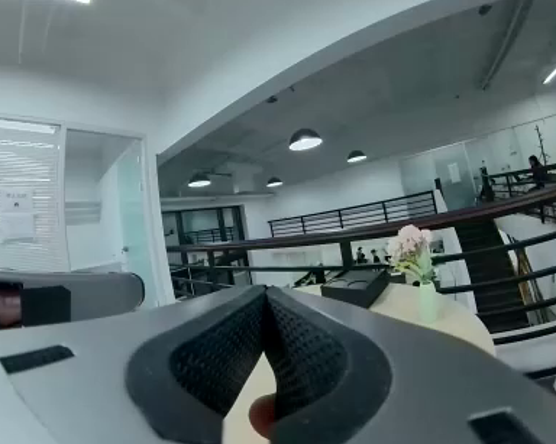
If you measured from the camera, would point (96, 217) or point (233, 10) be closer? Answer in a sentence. I'd say point (233, 10).
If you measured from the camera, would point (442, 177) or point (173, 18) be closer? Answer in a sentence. I'd say point (173, 18).
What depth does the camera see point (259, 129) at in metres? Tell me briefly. Somewhere near 4.36 m.
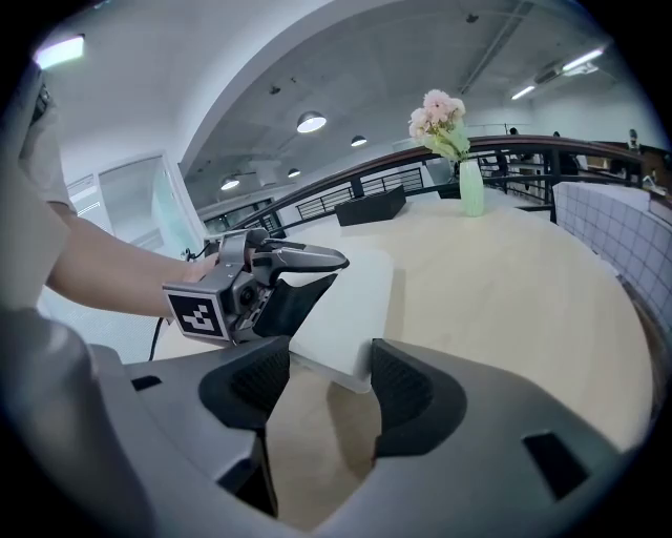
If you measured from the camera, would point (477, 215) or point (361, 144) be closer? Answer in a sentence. I'd say point (477, 215).
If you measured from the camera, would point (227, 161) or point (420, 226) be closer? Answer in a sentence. I'd say point (420, 226).
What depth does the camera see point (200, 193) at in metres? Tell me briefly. Somewhere near 3.35 m.
